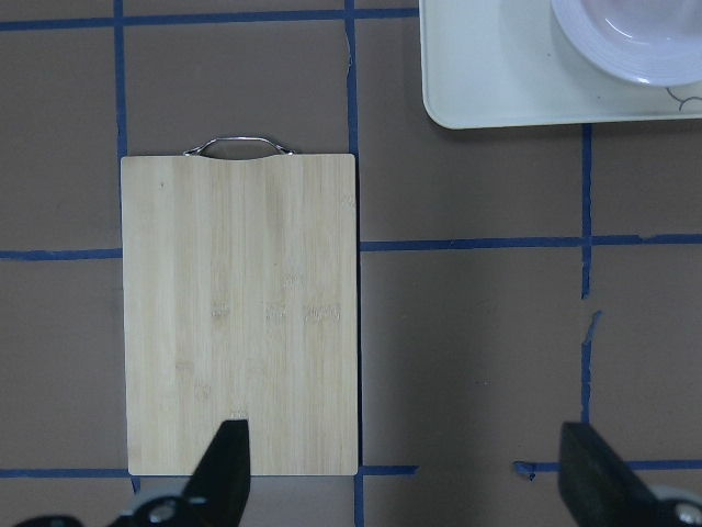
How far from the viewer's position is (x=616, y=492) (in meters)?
0.113

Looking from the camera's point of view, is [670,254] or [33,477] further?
[33,477]

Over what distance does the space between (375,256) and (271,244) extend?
108 mm

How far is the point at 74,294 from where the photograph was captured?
1.773ft

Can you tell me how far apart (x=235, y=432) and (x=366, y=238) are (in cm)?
40.1

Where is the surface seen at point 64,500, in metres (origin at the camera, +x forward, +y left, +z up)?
(0.550, 0.315, -0.255)

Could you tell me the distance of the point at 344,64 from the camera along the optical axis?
52.3cm

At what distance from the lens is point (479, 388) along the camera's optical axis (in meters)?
0.532

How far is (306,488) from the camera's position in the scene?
541mm

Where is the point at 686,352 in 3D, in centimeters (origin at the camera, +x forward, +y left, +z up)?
(52.0, -34.0, -8.9)

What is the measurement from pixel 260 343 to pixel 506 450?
28.1 centimetres

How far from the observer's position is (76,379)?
54.4 centimetres

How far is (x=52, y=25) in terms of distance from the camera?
1.738 feet

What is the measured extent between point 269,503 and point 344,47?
19.10 inches

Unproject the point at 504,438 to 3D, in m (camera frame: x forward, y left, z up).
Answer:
(0.533, -0.157, -0.181)

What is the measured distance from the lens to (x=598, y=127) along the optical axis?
51.7cm

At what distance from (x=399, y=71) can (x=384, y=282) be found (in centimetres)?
21.7

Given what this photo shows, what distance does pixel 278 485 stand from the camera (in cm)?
54.2

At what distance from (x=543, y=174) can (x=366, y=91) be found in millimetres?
200
